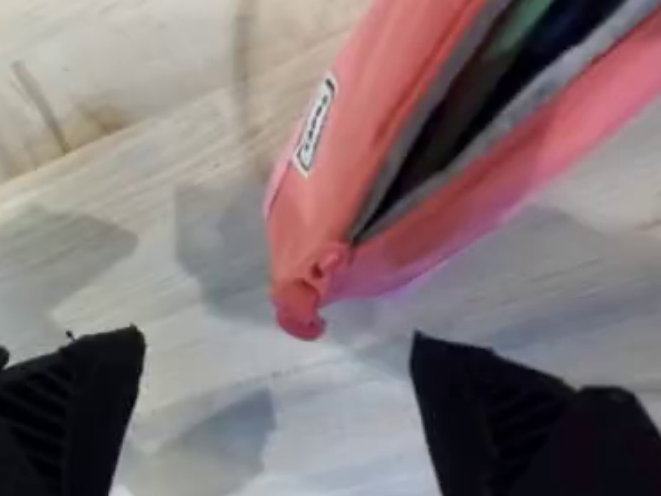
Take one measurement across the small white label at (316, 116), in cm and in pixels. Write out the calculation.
Physical size ~ 3.5 cm
Opposite edges: (300, 169), (330, 75)
Apparent size = sqrt((330 - 300)**2 + (169 - 75)**2) = 99 px
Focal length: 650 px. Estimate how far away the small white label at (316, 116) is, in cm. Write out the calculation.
Distance = focal length * physical size / apparent size = 650 * 3.5 / 99 = 23.0 cm
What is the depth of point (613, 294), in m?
0.280
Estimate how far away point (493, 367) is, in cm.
15.7
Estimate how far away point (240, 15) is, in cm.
26.6
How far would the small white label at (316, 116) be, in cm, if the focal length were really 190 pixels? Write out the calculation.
Distance = focal length * physical size / apparent size = 190 * 3.5 / 99 = 6.7 cm
